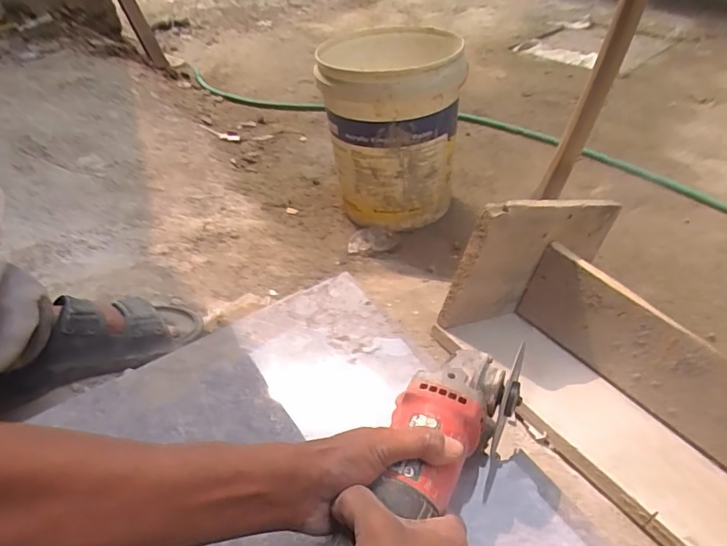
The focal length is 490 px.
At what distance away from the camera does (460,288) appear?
2.021ft

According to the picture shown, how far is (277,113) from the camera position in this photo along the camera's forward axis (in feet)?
5.643

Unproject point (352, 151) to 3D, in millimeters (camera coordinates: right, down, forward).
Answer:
(-22, -257, 1030)

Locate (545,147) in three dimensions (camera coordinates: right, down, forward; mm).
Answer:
(532, -366, 1425)

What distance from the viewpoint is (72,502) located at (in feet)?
0.881

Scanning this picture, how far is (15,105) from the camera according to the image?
134.0 centimetres

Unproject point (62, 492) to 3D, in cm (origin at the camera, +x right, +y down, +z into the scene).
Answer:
(-16.5, 12.0, 26.8)

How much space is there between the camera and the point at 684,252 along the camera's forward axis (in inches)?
39.65

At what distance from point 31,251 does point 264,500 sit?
743 millimetres

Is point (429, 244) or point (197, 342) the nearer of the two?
point (197, 342)

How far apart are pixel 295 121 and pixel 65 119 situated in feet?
2.227

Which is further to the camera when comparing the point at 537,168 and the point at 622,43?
the point at 537,168

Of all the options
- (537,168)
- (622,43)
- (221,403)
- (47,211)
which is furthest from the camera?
(537,168)

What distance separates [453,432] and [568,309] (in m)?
0.377

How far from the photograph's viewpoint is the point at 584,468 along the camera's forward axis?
1.653 ft

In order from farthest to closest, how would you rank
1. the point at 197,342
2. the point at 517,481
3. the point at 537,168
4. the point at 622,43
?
the point at 537,168 → the point at 622,43 → the point at 197,342 → the point at 517,481

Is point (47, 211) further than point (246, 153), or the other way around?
point (246, 153)

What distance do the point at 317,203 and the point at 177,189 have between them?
1.116 feet

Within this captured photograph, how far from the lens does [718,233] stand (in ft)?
3.441

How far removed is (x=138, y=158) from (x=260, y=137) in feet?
1.369

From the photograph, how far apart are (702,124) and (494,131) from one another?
584 mm

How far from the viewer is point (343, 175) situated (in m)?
1.111

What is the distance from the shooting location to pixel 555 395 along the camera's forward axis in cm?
58.3
